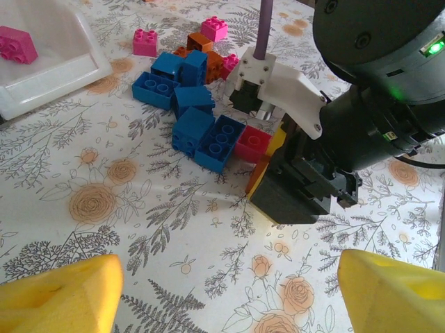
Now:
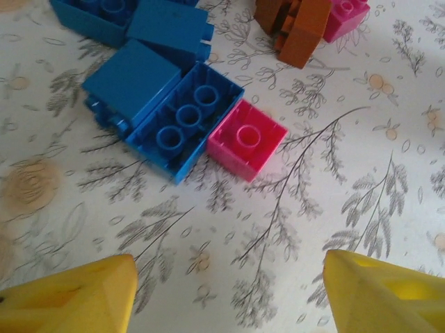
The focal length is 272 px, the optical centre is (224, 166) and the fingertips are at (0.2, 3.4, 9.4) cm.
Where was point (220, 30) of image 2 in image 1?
[215, 100]
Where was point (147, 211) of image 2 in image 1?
[183, 183]
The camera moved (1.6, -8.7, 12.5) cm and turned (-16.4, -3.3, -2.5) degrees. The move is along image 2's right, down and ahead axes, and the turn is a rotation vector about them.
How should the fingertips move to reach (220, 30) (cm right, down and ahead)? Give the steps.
Match in image 1: (215, 100)
Lens distortion: small
With the camera's turn undone = (215, 100) rotated by (16.4, 3.3, 2.5) degrees = (236, 9)
Parallax in y = 9 - 30 = -21 px
Pixels from centre = 9 - 166 = -157 px
Depth = (focal length · move down - pixels from centre · move ahead) / parallax = (272 · (-8.7) - (-157) · 12.5) / (-21) = (-2366.4 - (-1962.5)) / (-21) = -403.9 / (-21) = 19.2 cm
Right of the camera = (x - centre x) · depth / focal length = (220 - 224) · 19.2 / 272 = -0.3 cm
Down from the camera = (y - centre y) · depth / focal length = (30 - 166) · 19.2 / 272 = -9.6 cm
From the fingertips = (right, down, depth) - fingertips = (-0.3, -9.6, 19.2) - (0.2, 3.4, 9.4) = (-0.5, -13.0, 9.8) cm
Between the fingers? no
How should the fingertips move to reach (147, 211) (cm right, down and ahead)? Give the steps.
Match in image 1: (183, 183)
Lens distortion: small
With the camera's turn undone = (183, 183) rotated by (16.4, 3.3, 2.5) degrees = (199, 103)
Parallax in y = 103 - 211 = -108 px
Pixels from centre = 103 - 166 = -63 px
Depth = (focal length · move down - pixels from centre · move ahead) / parallax = (272 · (-8.7) - (-63) · 12.5) / (-108) = (-2366.4 - (-787.5)) / (-108) = -1578.9 / (-108) = 14.6 cm
Right of the camera = (x - centre x) · depth / focal length = (147 - 224) · 14.6 / 272 = -4.1 cm
Down from the camera = (y - centre y) · depth / focal length = (211 - 166) · 14.6 / 272 = 2.4 cm
From the fingertips = (right, down, depth) - fingertips = (-4.1, 2.4, 14.6) - (0.2, 3.4, 9.4) = (-4.3, -1.0, 5.2) cm
Between the fingers? no
